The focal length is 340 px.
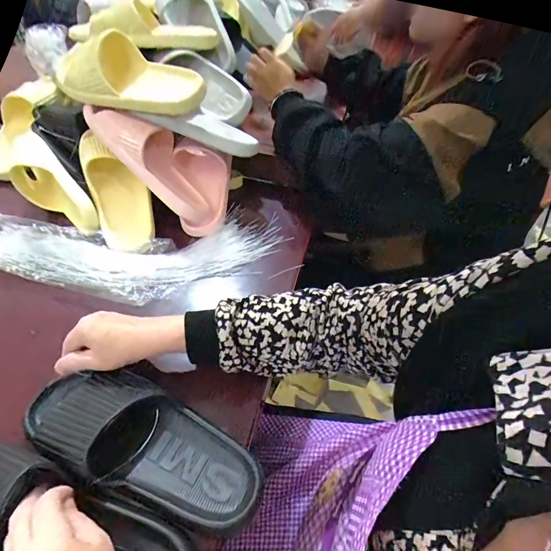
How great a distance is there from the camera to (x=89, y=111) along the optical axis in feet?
1.772

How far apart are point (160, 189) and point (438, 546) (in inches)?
21.19

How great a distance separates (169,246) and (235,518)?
38.7cm

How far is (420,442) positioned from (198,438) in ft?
0.761

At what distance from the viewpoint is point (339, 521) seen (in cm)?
40.0

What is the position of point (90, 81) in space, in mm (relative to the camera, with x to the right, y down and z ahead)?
(-284, -297, 524)

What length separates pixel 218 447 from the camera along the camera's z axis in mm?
367

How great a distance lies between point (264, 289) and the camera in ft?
1.856

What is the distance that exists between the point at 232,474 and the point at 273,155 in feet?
1.813

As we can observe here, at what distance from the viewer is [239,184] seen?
0.720 m

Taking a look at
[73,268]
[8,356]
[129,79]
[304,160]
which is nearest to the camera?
[8,356]

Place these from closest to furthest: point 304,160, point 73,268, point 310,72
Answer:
point 73,268, point 304,160, point 310,72

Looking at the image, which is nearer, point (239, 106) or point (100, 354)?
point (100, 354)

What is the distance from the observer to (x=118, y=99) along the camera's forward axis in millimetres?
521

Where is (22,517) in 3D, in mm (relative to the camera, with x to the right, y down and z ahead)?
(-204, 195, 275)

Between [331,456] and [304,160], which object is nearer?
[331,456]

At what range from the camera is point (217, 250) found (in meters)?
0.575

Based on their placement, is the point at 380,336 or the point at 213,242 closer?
the point at 380,336

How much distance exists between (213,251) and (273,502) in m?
0.408

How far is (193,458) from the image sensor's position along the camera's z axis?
0.361 meters

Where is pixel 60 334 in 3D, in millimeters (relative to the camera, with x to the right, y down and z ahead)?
(-302, 83, 479)

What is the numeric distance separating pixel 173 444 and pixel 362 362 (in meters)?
0.221

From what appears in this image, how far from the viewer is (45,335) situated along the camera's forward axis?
47.6 cm
